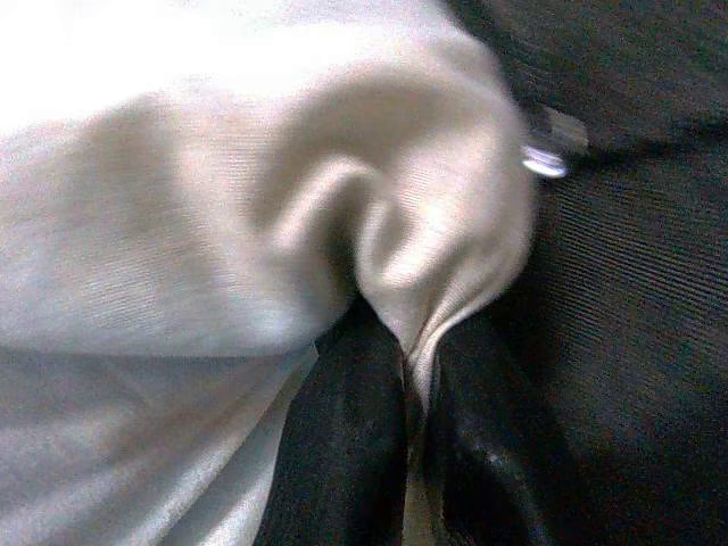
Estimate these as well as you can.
Q1. What's the camera's distance to the spot at (340, 184) in millimeters? Reply in plain English.
A1. Seen from the camera, the spot at (340, 184) lies at a depth of 67 millimeters.

Q2. What's the range from the camera to the spot at (240, 400) in millimeters? Reply in plain English.
A2. The distance from the camera to the spot at (240, 400) is 87 millimeters.

Q3. Give the depth of the spot at (113, 328) relative to the camera. [millimeters] Reply in plain English.
A3. The distance between the lens and the spot at (113, 328) is 64 millimeters.

Q4. How far off is the spot at (340, 184) from the spot at (123, 261) in millimeters? Reply in plain English.
A4. In the real scene, the spot at (123, 261) and the spot at (340, 184) are separated by 31 millimeters, point to point.

